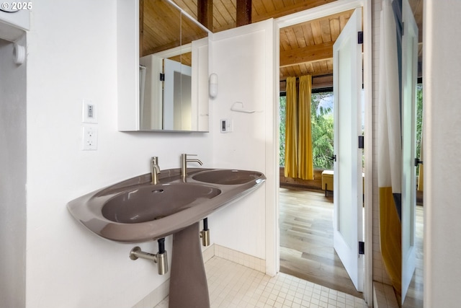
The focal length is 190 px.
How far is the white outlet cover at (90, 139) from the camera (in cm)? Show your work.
Endpoints: (89, 125), (89, 150)
True size ~ 12.3 cm
Apparent size = 150 - 125 = 25 px
Depth = focal length * true size / apparent size = 190 * 12.3 / 25 = 93.5 cm
